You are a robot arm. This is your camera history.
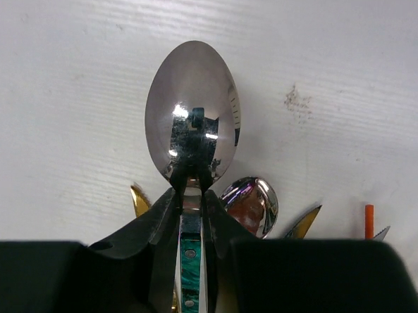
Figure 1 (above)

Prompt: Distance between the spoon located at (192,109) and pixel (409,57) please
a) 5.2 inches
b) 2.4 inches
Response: a

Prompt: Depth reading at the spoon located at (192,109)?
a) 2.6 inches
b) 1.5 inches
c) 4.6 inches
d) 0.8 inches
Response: c

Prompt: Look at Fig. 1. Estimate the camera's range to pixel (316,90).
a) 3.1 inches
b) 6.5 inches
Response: b

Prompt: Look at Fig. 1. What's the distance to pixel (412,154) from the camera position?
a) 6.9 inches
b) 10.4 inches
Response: a

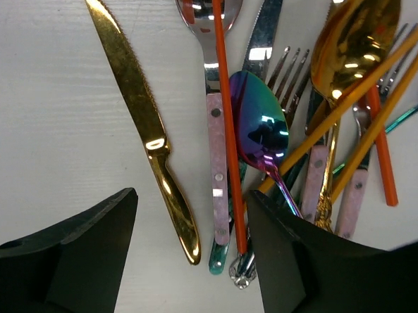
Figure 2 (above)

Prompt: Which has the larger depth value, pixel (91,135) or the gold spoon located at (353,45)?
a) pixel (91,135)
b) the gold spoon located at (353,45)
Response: a

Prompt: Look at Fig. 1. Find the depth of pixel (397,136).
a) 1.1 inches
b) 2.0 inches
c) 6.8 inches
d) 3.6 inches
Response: c

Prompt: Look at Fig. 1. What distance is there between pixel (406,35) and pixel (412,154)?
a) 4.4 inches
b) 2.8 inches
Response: b

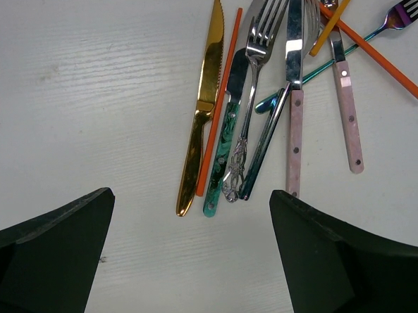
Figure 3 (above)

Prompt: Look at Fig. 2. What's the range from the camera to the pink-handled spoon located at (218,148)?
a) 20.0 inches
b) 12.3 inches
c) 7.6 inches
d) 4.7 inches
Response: c

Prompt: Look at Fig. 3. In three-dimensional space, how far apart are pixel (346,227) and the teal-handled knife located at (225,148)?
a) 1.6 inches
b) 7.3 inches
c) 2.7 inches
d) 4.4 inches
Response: b

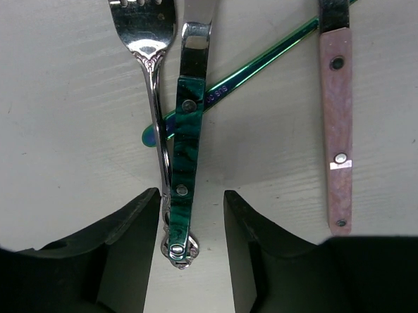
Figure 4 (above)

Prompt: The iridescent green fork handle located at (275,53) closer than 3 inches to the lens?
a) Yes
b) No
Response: b

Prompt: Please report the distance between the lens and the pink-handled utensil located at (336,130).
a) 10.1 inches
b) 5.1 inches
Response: b

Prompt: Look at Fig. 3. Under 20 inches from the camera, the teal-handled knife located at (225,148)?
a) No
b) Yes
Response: b

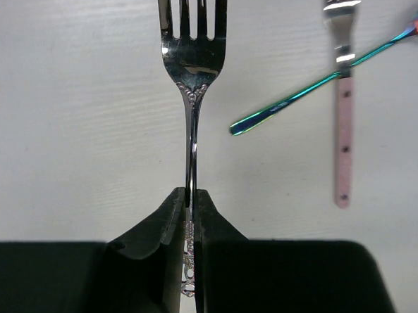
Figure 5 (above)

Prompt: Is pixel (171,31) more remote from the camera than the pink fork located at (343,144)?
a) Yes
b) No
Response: b

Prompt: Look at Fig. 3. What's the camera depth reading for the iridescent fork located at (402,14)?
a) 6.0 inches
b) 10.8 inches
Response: b

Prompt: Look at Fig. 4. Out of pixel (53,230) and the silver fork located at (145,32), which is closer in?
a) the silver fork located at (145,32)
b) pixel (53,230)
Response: a

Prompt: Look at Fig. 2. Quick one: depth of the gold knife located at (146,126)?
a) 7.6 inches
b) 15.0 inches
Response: a

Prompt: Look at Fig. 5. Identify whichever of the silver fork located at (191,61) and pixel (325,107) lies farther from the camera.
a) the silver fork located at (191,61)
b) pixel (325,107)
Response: b

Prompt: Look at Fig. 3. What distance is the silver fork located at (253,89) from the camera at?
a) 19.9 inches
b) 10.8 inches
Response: b

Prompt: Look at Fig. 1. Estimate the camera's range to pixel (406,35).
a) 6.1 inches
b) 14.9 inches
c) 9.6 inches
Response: a

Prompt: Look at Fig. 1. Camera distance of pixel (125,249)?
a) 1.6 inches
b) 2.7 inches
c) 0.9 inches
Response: b

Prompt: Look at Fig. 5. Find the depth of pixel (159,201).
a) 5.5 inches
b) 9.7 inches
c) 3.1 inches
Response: b

